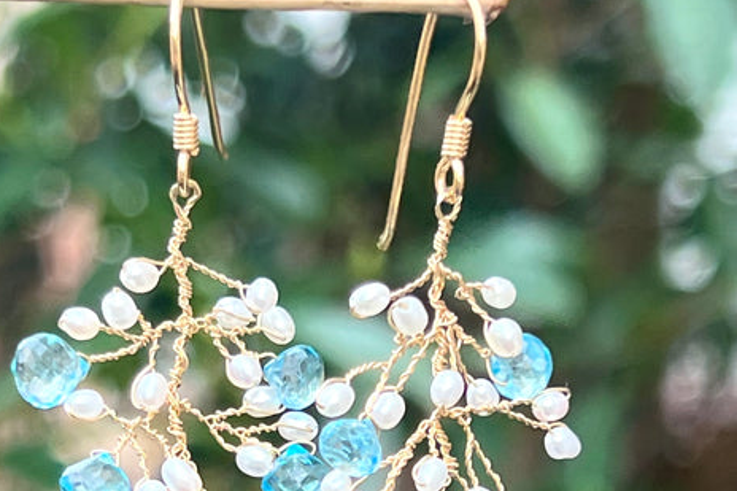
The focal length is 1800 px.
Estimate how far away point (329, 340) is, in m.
0.202
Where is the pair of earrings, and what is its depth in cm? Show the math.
Position in the image: (302, 385)
Opposite edges: (16, 351), (578, 442)
Span in pixels = √((578 - 16)² + (442 - 351)²) = 569 px
Physical span ≈ 4.3 cm
Depth = focal length · physical span / span in pixels = 1800 · 4.3 / 569 = 13.6 cm
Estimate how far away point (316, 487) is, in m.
0.137
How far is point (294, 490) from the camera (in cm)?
13.7
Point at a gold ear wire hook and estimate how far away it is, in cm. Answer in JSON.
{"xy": [455, 119], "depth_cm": 13.4}
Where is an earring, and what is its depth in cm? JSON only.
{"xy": [450, 390], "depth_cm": 13.1}
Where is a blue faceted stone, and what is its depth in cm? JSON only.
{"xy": [46, 369], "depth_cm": 13.3}
